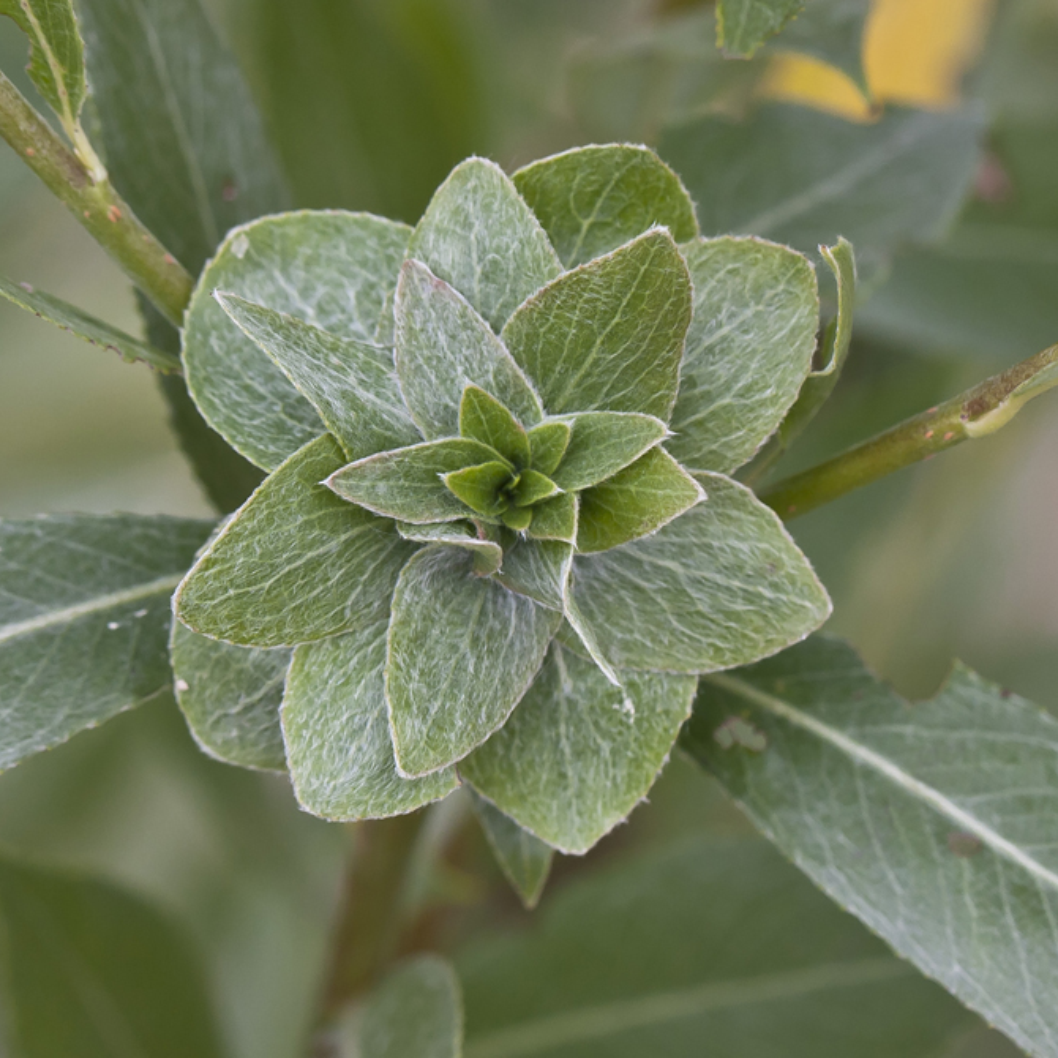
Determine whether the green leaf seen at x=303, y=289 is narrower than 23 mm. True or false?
True.
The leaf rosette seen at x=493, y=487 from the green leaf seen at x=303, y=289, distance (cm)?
1.9 cm.
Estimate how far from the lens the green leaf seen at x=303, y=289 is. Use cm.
11.5 cm.
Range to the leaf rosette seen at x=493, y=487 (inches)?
4.3 in.
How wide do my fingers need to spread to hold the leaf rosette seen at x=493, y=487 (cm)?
4.3 cm.
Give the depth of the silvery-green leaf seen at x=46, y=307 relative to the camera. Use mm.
108 mm.
